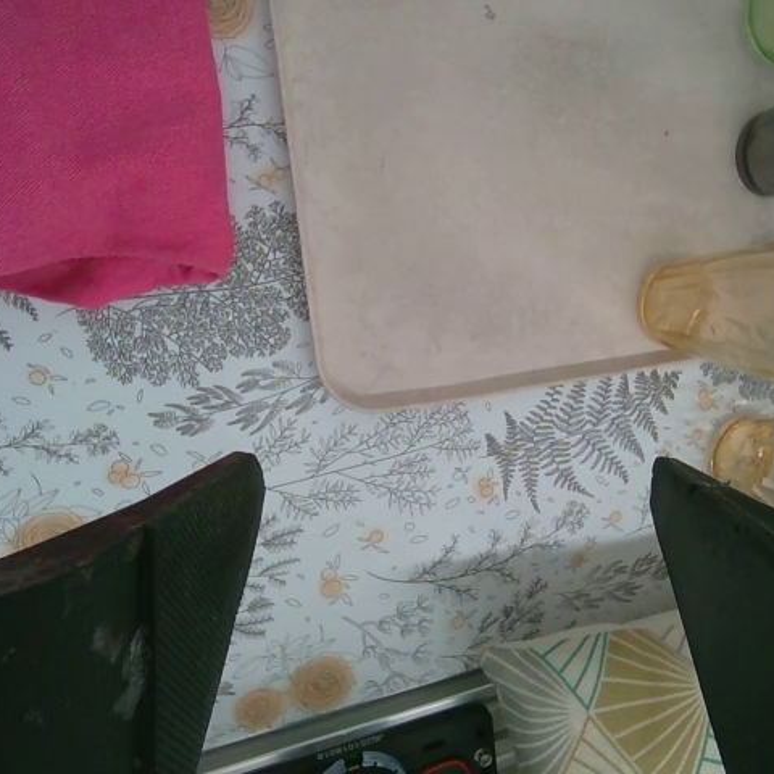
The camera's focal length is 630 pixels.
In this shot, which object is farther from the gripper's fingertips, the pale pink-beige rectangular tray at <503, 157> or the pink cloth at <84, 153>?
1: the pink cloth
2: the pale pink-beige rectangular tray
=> 2: the pale pink-beige rectangular tray
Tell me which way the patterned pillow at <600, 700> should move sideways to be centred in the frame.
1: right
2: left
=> 2: left
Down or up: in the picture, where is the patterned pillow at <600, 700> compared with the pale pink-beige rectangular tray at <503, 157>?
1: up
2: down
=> 2: down
